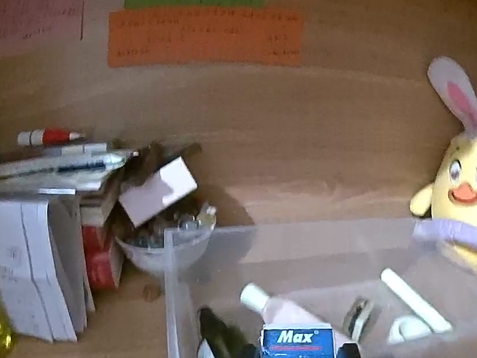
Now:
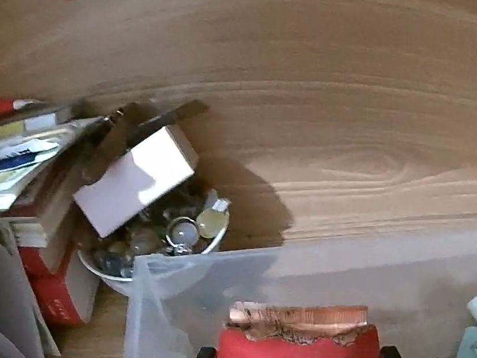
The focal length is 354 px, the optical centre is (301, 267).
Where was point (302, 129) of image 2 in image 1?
[263, 164]
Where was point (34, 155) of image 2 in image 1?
[104, 165]
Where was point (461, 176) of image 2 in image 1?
[381, 194]
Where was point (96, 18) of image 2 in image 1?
[130, 82]
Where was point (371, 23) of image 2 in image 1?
[308, 90]
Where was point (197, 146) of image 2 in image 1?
[193, 175]
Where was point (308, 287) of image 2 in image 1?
[269, 255]
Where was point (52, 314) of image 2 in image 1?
[93, 279]
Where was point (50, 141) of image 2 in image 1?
[115, 157]
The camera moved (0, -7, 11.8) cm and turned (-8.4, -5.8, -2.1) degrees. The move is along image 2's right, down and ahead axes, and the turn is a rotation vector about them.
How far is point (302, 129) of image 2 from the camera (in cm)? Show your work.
In image 1: (263, 164)
Lens distortion: too large to triangulate
Depth by eye ≈ 26.2 cm
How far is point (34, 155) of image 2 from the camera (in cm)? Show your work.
In image 1: (104, 165)
Lens distortion: too large to triangulate
Depth by eye ≈ 12.9 cm
